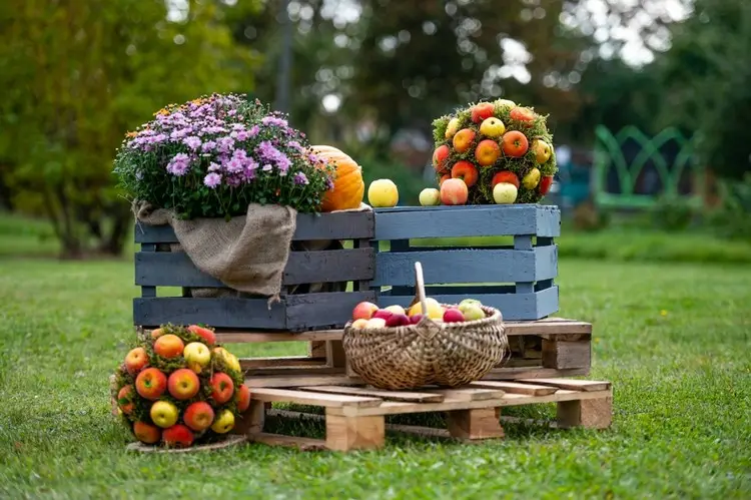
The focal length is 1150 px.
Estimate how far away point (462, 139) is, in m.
6.875
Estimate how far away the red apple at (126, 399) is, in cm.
543.0
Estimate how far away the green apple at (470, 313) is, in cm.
573.4
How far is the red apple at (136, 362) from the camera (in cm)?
548.0
